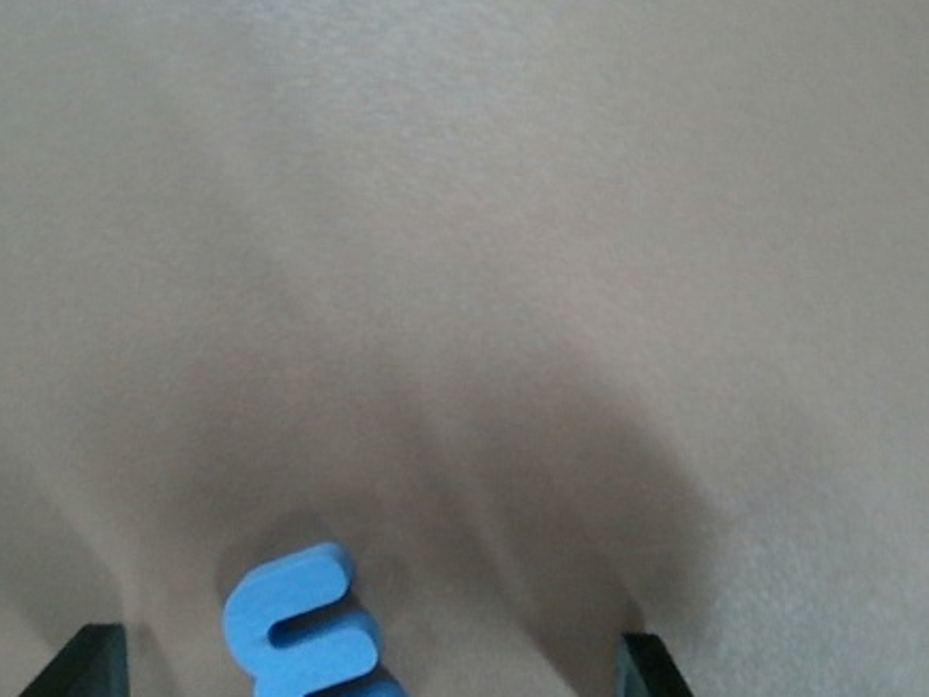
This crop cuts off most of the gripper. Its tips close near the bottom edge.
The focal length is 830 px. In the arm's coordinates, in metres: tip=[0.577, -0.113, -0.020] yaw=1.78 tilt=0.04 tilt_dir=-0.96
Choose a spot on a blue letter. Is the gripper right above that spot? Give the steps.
Blue letter: pixel (310, 665)
Going straight down, the gripper lands at: (372, 670)
Offset right in the picture ~ -0.009 m
Offset up in the picture ~ 0.011 m
Picture right, in the arm's axes = (cos(yaw), sin(yaw)) = (cos(1.78), sin(1.78)) = (-0.208, 0.978)
Picture up, in the arm's axes = (-sin(yaw), cos(yaw)) = (-0.978, -0.208)
Move = offset right * picture right + offset up * picture up = -0.009 * (-0.208, 0.978) + 0.011 * (-0.978, -0.208) = (-0.009, -0.011) m
Target = tip + move = (0.577, -0.113) + (-0.009, -0.011) = (0.568, -0.124) m
Length of the move = sqrt((-0.009)**2 + (-0.011)**2) = 0.014 m
Lined up (within 0.02 m)? 0.014 < 0.02, so yes
